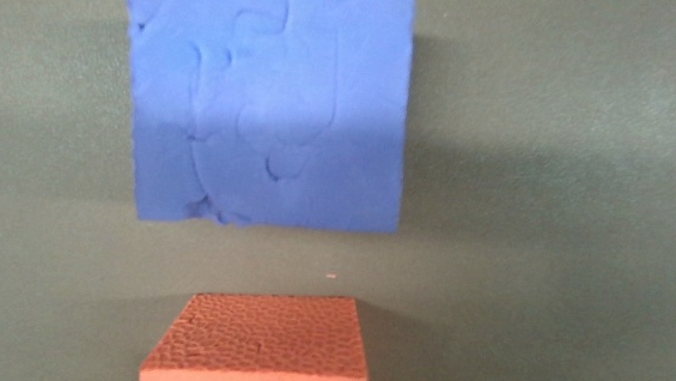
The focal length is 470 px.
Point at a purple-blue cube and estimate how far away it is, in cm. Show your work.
Location: (269, 86)
Opposite edges: (132, 96), (407, 96)
Size in pixels = 407 - 132 = 275 px
Physical size ≈ 6.1 cm
Depth = focal length * physical size / size in pixels = 470 * 6.1 / 275 = 10.4 cm
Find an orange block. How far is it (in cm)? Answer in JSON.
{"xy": [255, 374], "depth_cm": 12.0}
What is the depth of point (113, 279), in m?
0.18
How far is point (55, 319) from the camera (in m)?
0.18
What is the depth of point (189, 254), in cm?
17.2
